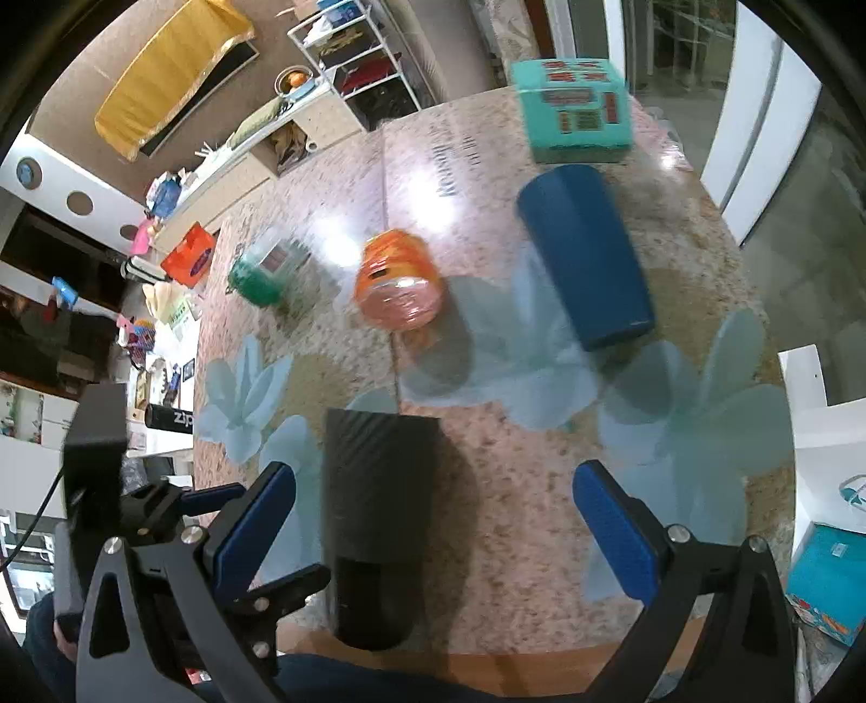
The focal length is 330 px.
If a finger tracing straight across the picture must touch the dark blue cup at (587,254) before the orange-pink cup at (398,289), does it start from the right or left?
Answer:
right
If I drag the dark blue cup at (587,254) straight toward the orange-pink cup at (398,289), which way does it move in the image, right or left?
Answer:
left
